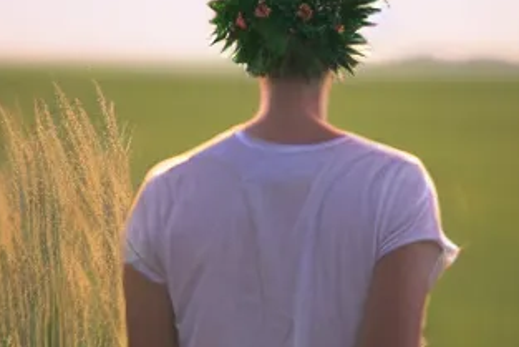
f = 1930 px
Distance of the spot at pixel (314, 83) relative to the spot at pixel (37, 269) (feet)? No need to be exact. 3
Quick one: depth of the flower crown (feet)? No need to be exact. 10
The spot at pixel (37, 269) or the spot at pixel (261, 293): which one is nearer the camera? spot at pixel (261, 293)
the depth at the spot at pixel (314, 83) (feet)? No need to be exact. 10
